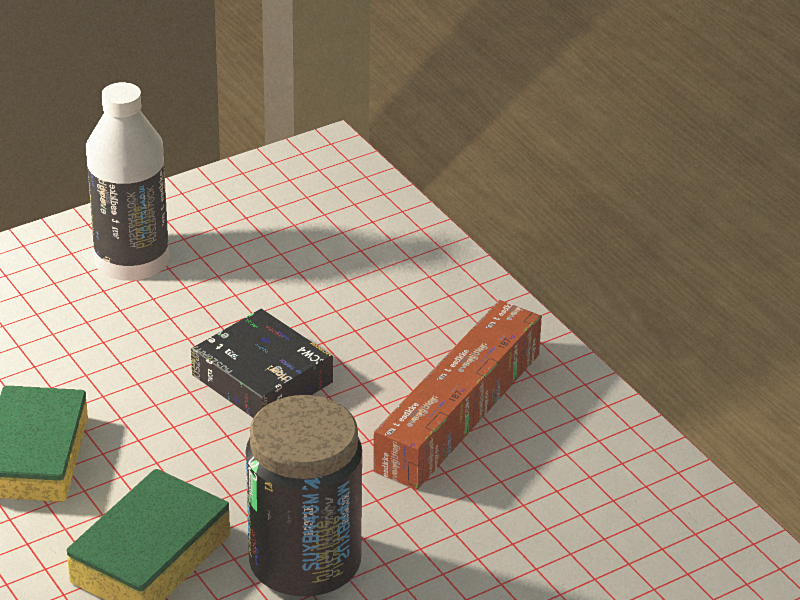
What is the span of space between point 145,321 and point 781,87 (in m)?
2.215

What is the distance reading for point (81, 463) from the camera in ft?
5.755

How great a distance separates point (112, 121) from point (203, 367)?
208 millimetres

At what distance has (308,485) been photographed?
1581 millimetres

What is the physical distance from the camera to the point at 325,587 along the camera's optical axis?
164.0cm

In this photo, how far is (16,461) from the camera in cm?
171.3

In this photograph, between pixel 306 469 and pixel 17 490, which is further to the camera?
pixel 17 490

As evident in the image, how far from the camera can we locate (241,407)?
180.2cm

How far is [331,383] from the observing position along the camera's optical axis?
183.2 cm

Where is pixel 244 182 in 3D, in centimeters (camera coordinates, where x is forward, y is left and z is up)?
(204.2, 13.3, 10.1)

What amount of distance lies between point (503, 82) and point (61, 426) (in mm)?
2248

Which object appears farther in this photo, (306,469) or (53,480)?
(53,480)

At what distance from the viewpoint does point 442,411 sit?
174.5 centimetres

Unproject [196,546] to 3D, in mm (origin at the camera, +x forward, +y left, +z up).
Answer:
(1655, 141, -171)

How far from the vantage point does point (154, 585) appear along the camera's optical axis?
1.623m

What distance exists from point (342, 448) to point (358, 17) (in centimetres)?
177.8

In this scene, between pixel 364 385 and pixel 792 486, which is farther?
pixel 792 486

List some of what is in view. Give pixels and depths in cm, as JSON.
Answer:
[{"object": "box", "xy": [261, 363], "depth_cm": 180.5}, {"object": "sponge", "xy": [39, 441], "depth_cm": 173.1}]
